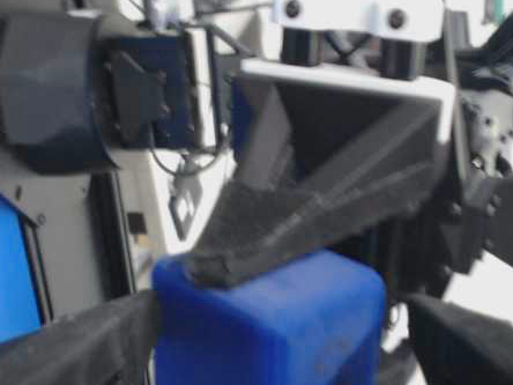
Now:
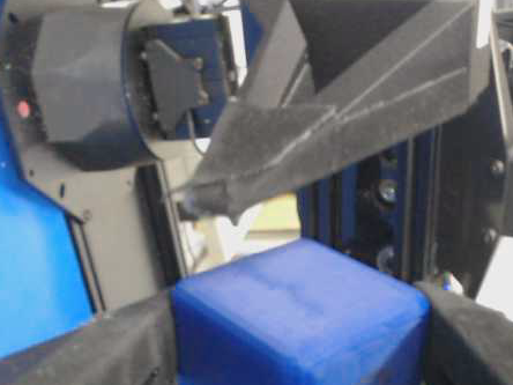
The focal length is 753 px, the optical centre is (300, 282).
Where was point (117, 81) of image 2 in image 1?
[81, 89]
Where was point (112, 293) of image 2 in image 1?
[59, 299]
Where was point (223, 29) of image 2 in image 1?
[187, 47]
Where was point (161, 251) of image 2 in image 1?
[110, 260]
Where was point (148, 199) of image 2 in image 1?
[100, 208]
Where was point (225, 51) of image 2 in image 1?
[189, 68]
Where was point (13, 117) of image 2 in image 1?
out of view
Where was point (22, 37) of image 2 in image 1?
out of view
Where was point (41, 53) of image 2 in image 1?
[5, 56]
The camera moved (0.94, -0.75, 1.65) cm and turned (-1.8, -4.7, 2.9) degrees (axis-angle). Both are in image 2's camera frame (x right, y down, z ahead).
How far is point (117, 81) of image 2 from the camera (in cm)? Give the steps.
In image 1: (81, 89)
Lens distortion: small
With the camera's turn undone = (81, 89) rotated by (1.8, 4.7, -2.9) degrees = (135, 78)
Parallax in x = 135 - 117 = 18 px
Pixels from centre = 135 - 300 = -165 px
Depth = (focal length * move right - pixels from centre * move ahead) / parallax = (753 * 0.94 - (-165) * 1.65) / 18 = (707.82 - (-272.25)) / 18 = 980.07 / 18 = 54.4 cm
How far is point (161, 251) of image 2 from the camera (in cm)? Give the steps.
In image 1: (110, 260)
Lens distortion: small
With the camera's turn undone = (110, 260) rotated by (1.8, 4.7, -2.9) degrees = (173, 245)
Parallax in x = 173 - 161 = 12 px
Pixels from centre = 173 - 300 = -127 px
Depth = (focal length * move right - pixels from centre * move ahead) / parallax = (753 * 0.94 - (-127) * 1.65) / 12 = (707.82 - (-209.55)) / 12 = 917.37 / 12 = 76.4 cm
